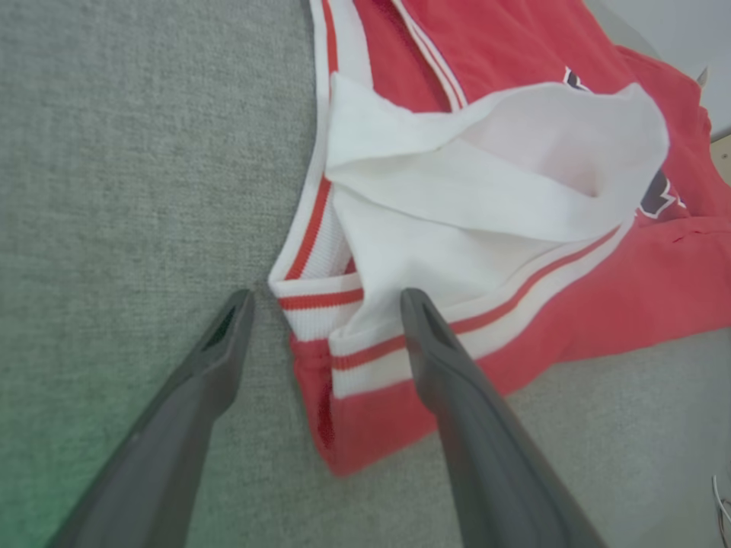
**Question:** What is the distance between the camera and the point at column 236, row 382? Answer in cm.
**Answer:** Roughly 8.2 cm from the viewpoint.

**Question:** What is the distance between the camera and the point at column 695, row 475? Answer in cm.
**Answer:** The depth is 23.0 cm.

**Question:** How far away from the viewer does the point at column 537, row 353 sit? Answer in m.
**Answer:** Looks like 0.151 m.

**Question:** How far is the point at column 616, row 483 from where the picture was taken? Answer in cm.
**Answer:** Roughly 17.8 cm.

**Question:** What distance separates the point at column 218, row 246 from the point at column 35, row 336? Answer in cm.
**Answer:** Roughly 4.5 cm in a straight line.

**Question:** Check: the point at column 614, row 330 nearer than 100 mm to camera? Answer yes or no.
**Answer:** No

